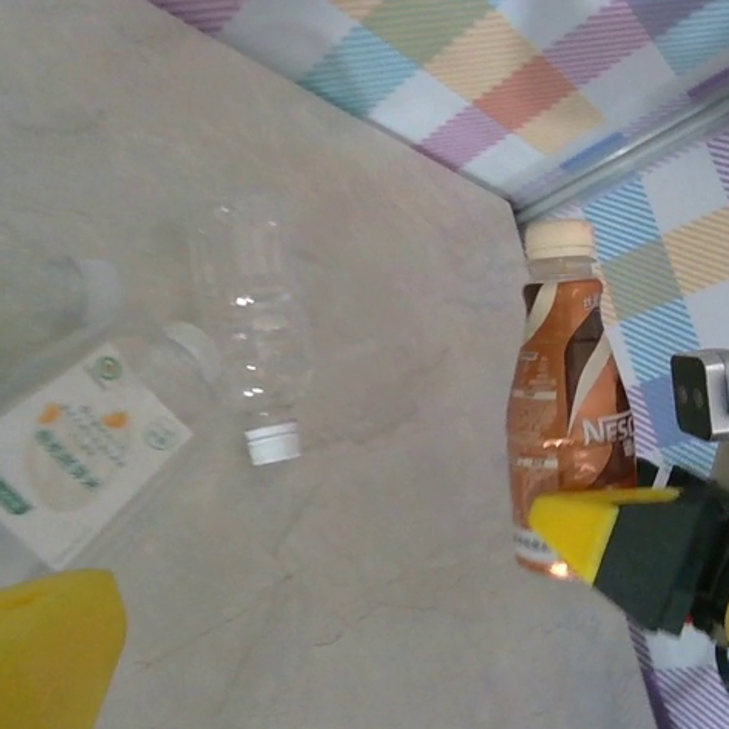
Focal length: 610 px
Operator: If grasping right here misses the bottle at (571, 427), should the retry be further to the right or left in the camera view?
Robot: Right.
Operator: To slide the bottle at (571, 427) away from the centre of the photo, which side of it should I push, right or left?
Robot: Left.
